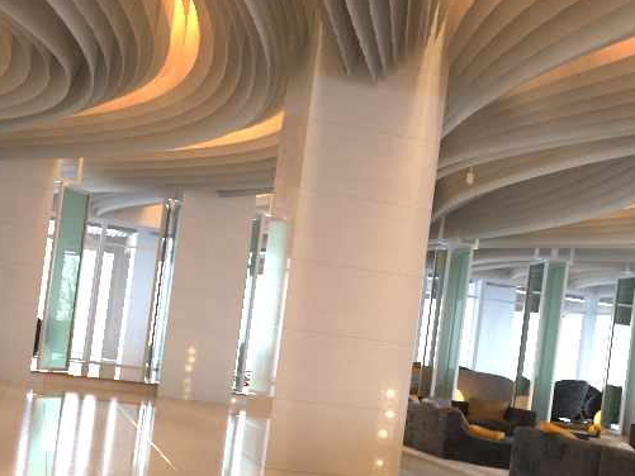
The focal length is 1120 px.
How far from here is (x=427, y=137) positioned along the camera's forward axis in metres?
10.4

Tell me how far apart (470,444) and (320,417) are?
3353 mm

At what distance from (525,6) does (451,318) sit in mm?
13439

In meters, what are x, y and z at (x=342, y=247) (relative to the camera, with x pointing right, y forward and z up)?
(0.23, 10.13, -0.09)

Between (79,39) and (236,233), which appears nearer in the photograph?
(79,39)

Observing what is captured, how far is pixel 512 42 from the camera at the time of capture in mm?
8942

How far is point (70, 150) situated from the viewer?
17072mm

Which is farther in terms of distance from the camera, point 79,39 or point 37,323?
point 37,323

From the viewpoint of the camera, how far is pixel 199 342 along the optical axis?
762 inches

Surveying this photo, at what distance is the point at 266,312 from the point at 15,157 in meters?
8.87

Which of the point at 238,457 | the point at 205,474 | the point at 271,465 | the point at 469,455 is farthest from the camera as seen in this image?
the point at 469,455

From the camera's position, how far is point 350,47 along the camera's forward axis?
964 centimetres

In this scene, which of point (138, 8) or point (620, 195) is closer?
point (138, 8)

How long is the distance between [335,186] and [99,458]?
3134 mm

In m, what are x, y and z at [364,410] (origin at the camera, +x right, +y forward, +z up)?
(0.42, 10.07, -1.56)

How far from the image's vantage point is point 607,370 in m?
22.5

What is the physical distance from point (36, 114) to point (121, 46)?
14.2ft

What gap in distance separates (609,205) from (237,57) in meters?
6.16

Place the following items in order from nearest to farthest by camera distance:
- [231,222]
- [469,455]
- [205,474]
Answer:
1. [205,474]
2. [469,455]
3. [231,222]

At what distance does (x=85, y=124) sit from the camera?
16.4 metres

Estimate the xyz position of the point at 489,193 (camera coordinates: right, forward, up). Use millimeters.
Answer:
(2806, 18288, 730)

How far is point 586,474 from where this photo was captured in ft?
30.8

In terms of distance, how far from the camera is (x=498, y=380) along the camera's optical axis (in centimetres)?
2331
